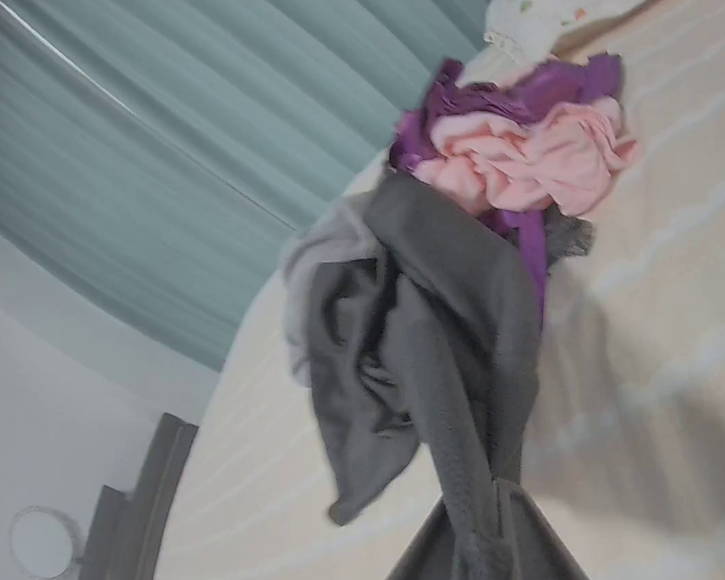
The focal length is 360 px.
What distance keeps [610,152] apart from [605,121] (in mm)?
36

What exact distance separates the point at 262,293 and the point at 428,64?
1.195 metres

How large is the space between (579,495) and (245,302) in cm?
237.8

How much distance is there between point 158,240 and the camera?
6.836 feet

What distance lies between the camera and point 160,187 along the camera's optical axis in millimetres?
1836

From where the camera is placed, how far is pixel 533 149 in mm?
245

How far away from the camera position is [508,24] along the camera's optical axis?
540 millimetres

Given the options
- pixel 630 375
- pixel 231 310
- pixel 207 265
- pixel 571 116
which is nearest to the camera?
pixel 630 375

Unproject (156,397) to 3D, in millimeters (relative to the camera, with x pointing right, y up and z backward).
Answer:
(-1552, -752, -2530)

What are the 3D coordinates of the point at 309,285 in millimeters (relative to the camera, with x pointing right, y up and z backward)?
(-65, 6, -449)

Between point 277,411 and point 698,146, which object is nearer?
point 698,146

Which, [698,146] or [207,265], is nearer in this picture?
[698,146]

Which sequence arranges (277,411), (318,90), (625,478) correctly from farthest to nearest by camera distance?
(318,90) → (277,411) → (625,478)

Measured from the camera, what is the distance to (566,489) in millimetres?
139

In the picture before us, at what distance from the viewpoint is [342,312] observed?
1.254 feet

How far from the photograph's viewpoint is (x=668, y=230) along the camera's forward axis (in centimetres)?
15.4

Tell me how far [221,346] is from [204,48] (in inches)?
78.08

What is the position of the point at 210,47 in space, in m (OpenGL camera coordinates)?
(-0.692, 0.983, -1.341)

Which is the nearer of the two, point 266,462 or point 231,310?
point 266,462

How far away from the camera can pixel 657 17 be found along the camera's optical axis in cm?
26.6

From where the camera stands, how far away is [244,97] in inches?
58.14

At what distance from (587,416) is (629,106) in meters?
0.274
